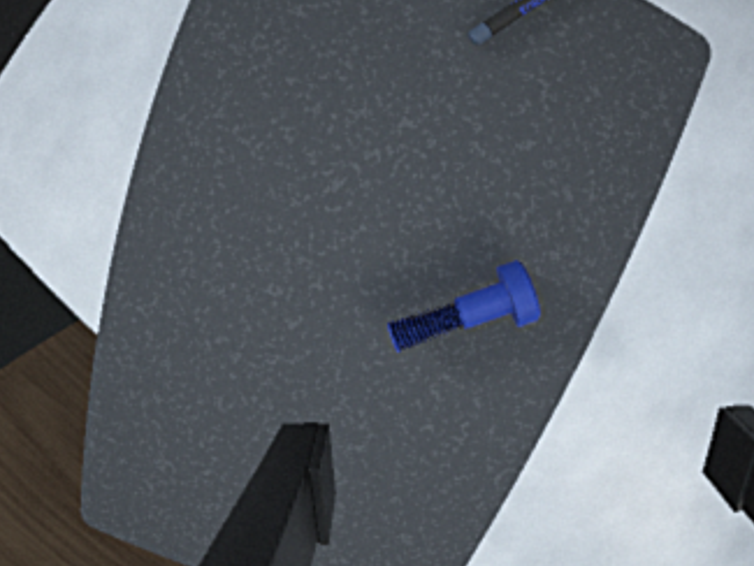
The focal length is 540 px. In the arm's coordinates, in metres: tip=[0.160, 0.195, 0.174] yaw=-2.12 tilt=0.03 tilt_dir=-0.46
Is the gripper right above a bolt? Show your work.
Bolt: at (474, 309)
Spot straight below the gripper: (473, 319)
Offset right in the image ≈ 0.000 m
Offset up in the image ≈ 0.004 m
Image right, in the arm's axes = (cos(yaw), sin(yaw)) = (cos(-2.12), sin(-2.12)) = (-0.522, -0.853)
Image up, in the arm's axes = (-sin(yaw), cos(yaw)) = (0.853, -0.522)
Move = offset right * image right + offset up * image up = 0.000 * (-0.522, -0.853) + 0.004 * (0.853, -0.522) = (0.003, -0.002) m
Target = tip + move = (0.160, 0.195) + (0.003, -0.002) = (0.163, 0.193) m
Length of the move = sqrt(0.003^2 + (-0.002)^2) = 0.004 m
Lined up (within 0.02 m)? 0.004 < 0.02, so yes
